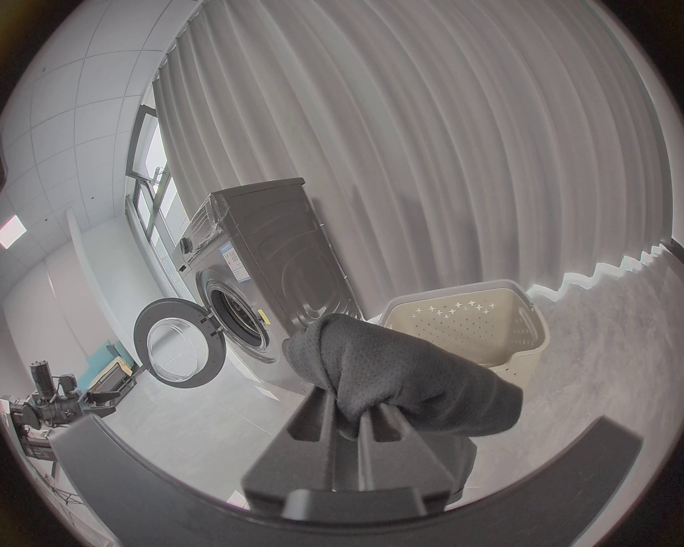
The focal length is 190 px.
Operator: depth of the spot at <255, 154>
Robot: As far as I can tell, the spot at <255, 154> is 0.838 metres from the camera.
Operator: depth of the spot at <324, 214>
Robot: As far as I can tell, the spot at <324, 214> is 0.851 metres from the camera.
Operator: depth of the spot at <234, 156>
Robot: As far as I can tell, the spot at <234, 156> is 0.859 metres from the camera.
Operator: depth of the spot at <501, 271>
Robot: As far as I can tell, the spot at <501, 271> is 0.669 metres from the camera.
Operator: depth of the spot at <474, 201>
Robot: As far as I can tell, the spot at <474, 201> is 0.585 metres from the camera.
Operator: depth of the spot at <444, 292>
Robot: As far as I can tell, the spot at <444, 292> is 0.490 metres from the camera.
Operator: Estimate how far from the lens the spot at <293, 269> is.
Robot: The scene depth at the spot at <293, 269> is 0.567 metres.
